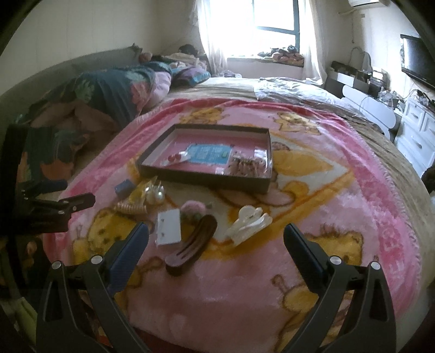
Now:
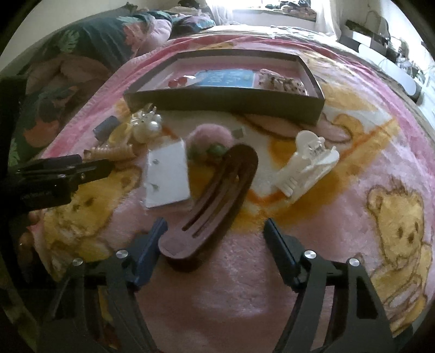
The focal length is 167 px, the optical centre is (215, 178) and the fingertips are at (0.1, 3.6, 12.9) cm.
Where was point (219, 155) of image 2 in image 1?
[198, 220]
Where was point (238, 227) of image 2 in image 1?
[204, 256]
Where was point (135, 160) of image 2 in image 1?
[148, 215]
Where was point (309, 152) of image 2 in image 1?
[245, 219]
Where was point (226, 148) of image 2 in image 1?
[201, 216]
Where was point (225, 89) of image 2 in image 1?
[204, 174]
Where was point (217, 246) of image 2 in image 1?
[192, 265]
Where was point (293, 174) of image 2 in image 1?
[235, 230]
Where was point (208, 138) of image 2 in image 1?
[192, 210]
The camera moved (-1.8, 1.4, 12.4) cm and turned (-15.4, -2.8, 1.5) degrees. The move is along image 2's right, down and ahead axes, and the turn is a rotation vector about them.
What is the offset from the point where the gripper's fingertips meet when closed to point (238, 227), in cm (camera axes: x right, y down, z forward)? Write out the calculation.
Match in image 1: (204, 256)
Lens distortion: too large to triangulate
Depth by eye ≈ 11.6 cm
Right of the camera ≈ 1.6 cm
Down from the camera ≈ 3.6 cm
Offset = (right, down, depth) − fingertips = (1.6, 3.6, 11.6) − (0.1, 3.6, 12.9) = (1.5, 0.0, -1.3) cm
Would the fingertips close on that exact spot? yes
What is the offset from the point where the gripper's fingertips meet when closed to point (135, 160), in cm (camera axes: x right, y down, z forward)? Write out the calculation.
Match in image 1: (148, 215)
Lens distortion: small
With the camera's turn undone = (148, 215) rotated by (15.4, 2.8, -1.5) degrees = (159, 171)
Shift in x = 159 − 135 = 24 px
Pixels from centre = 159 − 215 = -56 px
Depth = (focal length × move right − pixels from centre × move ahead) ÷ shift = (167 × (-1.8) − (-56) × 12.4) ÷ 24 = (-300.6 − (-694.4)) ÷ 24 = 393.8 ÷ 24 = 16.4 cm
Right of the camera ≈ -8.7 cm
Down from the camera ≈ -2.0 cm
Offset = (right, down, depth) − fingertips = (-8.7, -2.0, 16.4) − (0.1, 3.6, 12.9) = (-8.8, -5.6, 3.5) cm
Would the fingertips close on that exact spot? no
